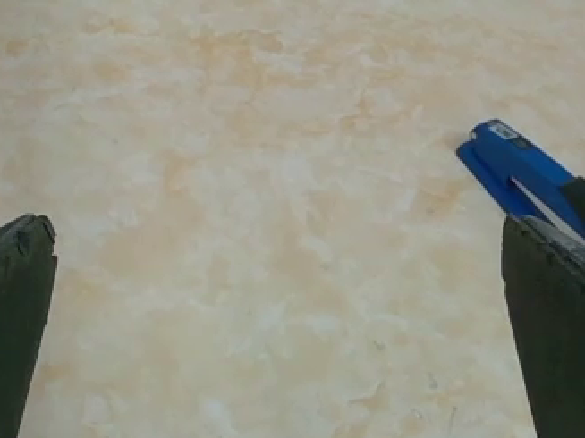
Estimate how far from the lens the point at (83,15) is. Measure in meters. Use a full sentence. In camera coordinates, the point at (83,15) has a depth of 0.612 m.
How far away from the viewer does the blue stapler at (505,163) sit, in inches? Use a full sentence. The z-distance from the camera to the blue stapler at (505,163) is 22.6 in.
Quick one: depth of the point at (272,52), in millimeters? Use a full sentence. The z-distance from the camera to the point at (272,52) is 634 mm.
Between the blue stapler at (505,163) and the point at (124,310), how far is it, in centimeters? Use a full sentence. Measured point to point, the point at (124,310) and the blue stapler at (505,163) are 29.5 cm apart.
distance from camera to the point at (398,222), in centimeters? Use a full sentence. The point at (398,222) has a depth from the camera of 55.5 cm.
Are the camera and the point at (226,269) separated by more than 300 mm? Yes
